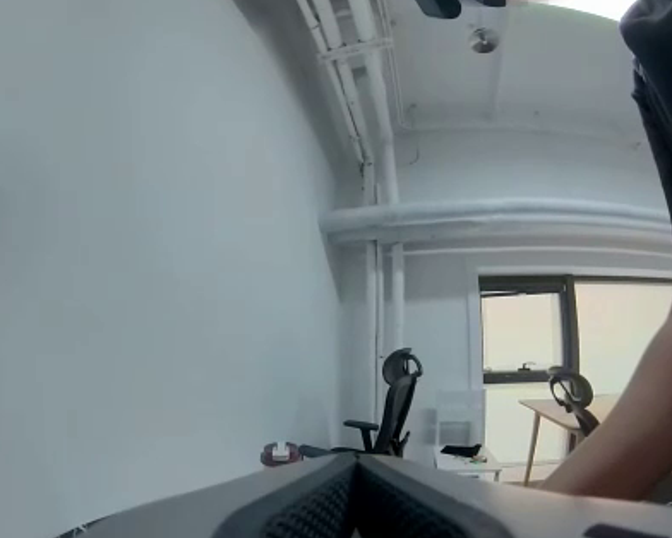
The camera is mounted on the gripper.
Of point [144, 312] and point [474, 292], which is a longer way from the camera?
point [474, 292]
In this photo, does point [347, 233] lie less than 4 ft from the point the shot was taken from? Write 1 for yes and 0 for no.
0
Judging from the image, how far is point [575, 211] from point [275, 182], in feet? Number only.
6.3
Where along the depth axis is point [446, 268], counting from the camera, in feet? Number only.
7.0
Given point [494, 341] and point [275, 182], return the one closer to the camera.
point [275, 182]
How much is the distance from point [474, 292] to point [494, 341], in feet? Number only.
1.9
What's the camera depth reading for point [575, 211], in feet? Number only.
4.6
